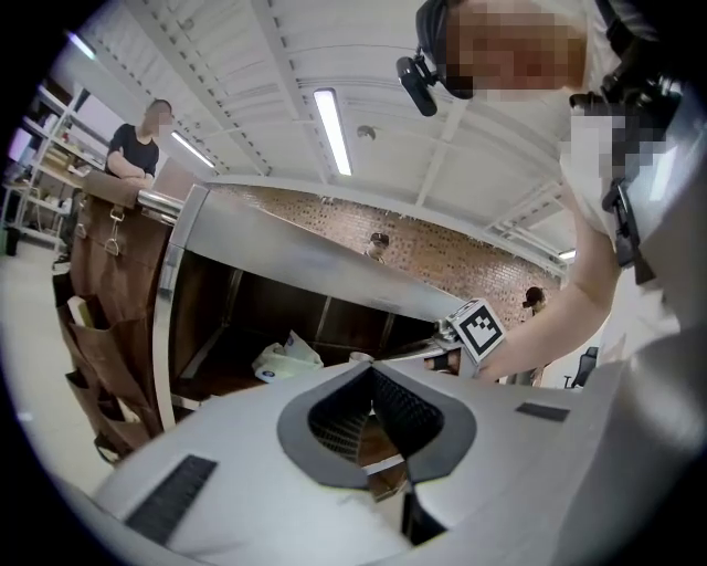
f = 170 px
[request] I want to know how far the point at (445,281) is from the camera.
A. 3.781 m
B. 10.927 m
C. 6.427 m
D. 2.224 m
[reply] D
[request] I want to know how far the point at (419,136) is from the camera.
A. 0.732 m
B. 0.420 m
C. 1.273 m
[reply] C
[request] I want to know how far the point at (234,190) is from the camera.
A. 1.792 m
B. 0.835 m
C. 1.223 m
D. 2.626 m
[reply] D
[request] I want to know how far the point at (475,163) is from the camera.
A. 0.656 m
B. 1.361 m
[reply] B
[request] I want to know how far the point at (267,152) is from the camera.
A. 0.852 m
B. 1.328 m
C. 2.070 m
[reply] C
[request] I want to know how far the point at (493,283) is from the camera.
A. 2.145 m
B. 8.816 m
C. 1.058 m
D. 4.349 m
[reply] A
